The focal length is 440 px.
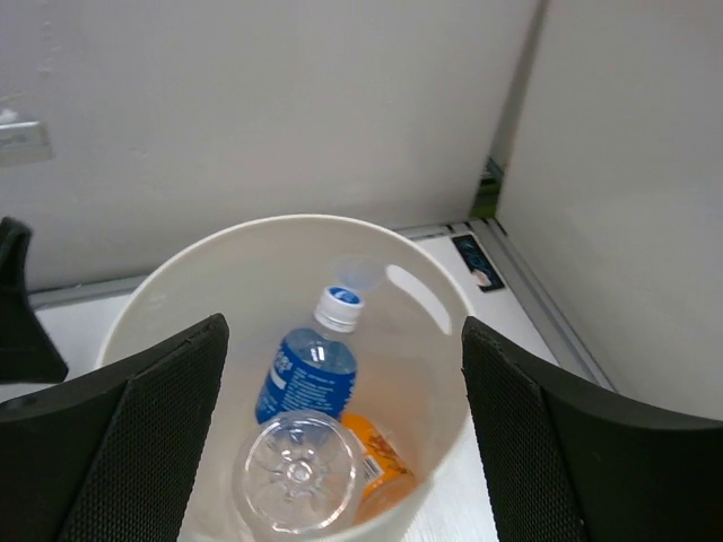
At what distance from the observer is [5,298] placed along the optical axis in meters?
0.261

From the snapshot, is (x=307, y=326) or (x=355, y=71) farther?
(x=355, y=71)

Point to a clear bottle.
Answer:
(299, 475)

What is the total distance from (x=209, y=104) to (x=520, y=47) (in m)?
0.369

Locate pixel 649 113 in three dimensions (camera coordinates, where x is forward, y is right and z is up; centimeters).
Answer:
(37.4, 24.6, 14.1)

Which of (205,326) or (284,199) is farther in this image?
(284,199)

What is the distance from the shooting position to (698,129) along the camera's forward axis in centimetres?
33.4

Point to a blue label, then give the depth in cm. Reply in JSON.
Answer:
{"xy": [306, 378], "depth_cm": 30.4}

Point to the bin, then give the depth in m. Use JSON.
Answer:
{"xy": [148, 306], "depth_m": 0.250}

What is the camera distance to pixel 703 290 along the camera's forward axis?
0.356 m

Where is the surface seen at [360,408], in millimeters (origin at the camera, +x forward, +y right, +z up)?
(361, -1, -106)

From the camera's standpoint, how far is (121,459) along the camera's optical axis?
0.085 m

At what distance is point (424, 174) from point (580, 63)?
24.6 cm

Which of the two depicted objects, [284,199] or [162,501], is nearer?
[162,501]

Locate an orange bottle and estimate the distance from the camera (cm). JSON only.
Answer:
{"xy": [383, 457], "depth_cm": 34.1}

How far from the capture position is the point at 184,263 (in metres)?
0.265

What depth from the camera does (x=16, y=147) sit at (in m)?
0.468

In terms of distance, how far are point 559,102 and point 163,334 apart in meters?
0.463

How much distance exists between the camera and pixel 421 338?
29.3cm

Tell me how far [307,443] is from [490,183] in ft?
1.704

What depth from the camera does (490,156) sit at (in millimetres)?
659
